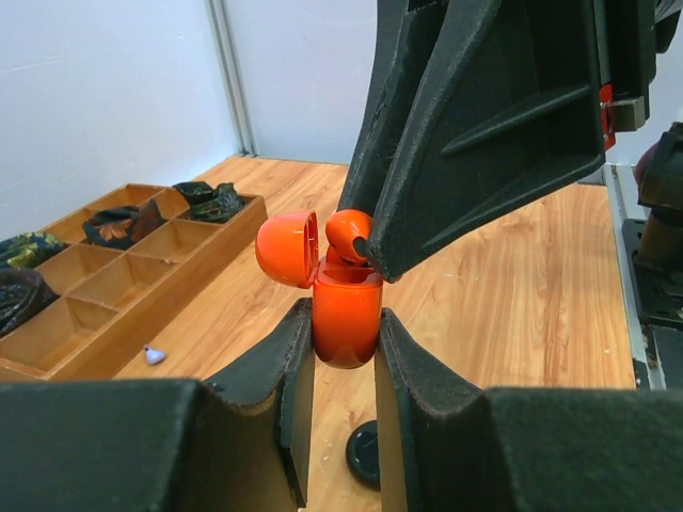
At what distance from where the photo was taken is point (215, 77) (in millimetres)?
856

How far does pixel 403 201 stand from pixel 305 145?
0.85 meters

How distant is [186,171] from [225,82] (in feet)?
0.72

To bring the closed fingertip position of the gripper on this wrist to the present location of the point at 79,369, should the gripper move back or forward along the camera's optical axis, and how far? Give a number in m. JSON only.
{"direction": "forward", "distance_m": 0.204}

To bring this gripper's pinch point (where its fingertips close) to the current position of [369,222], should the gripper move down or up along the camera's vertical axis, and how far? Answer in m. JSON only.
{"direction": "up", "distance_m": 0.029}

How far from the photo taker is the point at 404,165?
0.11 m

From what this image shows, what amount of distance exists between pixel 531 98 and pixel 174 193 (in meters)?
0.62

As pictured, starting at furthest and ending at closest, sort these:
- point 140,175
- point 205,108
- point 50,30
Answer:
point 205,108
point 140,175
point 50,30

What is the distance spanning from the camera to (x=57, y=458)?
0.101ft

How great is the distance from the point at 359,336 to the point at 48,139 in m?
0.66

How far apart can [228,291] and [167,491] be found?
1.541ft

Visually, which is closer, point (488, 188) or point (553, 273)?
point (488, 188)

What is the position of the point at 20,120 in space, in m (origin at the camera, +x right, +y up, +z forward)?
(-0.432, 0.185, 0.543)

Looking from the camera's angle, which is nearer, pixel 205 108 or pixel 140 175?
pixel 140 175

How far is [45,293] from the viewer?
40.8cm

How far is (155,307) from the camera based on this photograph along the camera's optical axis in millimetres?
426

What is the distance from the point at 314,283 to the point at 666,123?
75.6 centimetres

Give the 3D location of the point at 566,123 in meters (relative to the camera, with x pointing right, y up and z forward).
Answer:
(0.065, 0.041, 0.124)

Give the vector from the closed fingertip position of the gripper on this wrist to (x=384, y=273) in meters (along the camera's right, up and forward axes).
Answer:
(0.010, 0.015, -0.039)

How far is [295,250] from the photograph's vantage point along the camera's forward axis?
11.4cm

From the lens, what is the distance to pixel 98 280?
0.46m

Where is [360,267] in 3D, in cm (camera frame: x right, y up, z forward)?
(0.3, -0.2, 12.0)

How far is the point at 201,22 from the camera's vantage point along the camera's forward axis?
796 mm

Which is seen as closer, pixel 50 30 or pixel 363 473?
pixel 363 473

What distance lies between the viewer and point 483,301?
436 millimetres

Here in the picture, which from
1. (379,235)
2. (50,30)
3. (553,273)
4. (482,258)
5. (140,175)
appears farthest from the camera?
(140,175)

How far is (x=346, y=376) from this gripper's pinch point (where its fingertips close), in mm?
235
